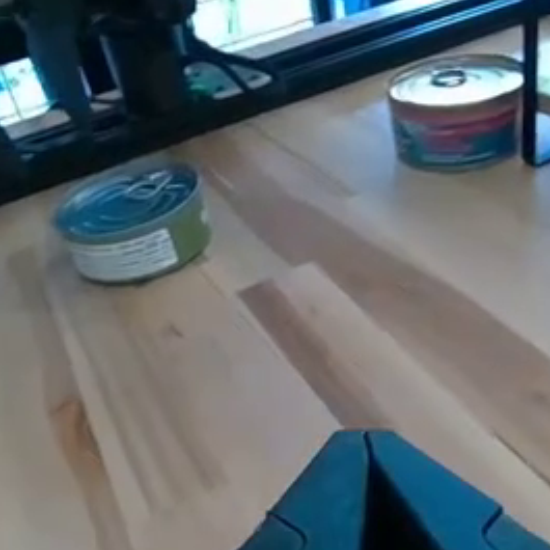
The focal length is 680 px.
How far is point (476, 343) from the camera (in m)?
0.286
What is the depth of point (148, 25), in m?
0.458
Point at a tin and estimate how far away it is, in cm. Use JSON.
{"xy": [453, 94], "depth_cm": 39.2}
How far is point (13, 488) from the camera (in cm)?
26.6
